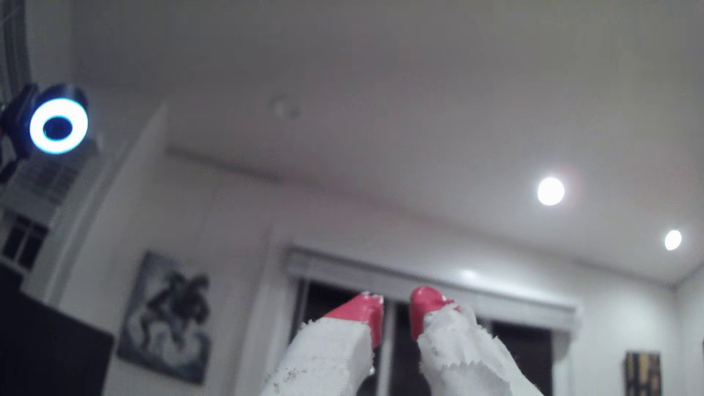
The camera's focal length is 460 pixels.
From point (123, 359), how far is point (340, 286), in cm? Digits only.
66.5
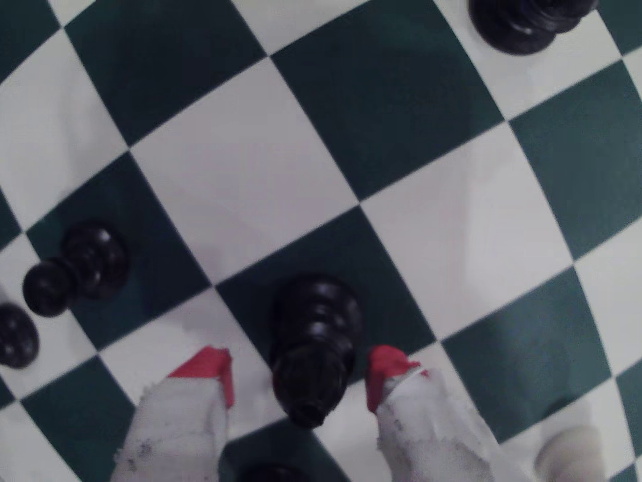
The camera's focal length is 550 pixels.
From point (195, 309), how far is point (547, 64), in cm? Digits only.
9.9
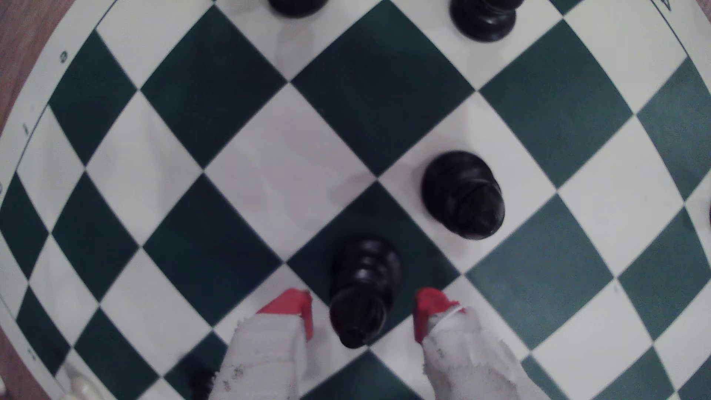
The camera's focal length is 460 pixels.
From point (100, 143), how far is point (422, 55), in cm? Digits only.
11.2
